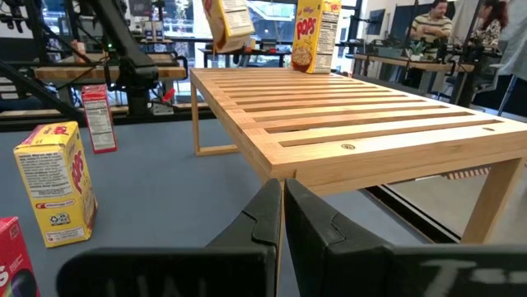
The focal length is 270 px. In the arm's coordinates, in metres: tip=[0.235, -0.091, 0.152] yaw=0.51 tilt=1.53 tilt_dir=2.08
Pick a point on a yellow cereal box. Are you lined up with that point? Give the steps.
Yellow cereal box: at (50, 157)
Spot straight below the gripper: below the image
Gap right in the image: about -0.215 m
Gap up in the image: about 0.143 m
Image right, in the arm's axes = (cos(yaw), sin(yaw)) = (cos(0.51), sin(0.51)) = (0.873, 0.488)
Image up, in the arm's axes = (-sin(yaw), cos(yaw)) = (-0.488, 0.873)
Move = gap right * image right + gap up * image up = -0.215 * (0.873, 0.488) + 0.143 * (-0.488, 0.873) = (-0.257, 0.020) m
New position = tip + move = (0.235, -0.091) + (-0.257, 0.020) = (-0.022, -0.071) m
Length of the move = sqrt((-0.257)^2 + 0.020^2) = 0.258 m
Lined up (within 0.02 m)? 0.258 >= 0.02, so no
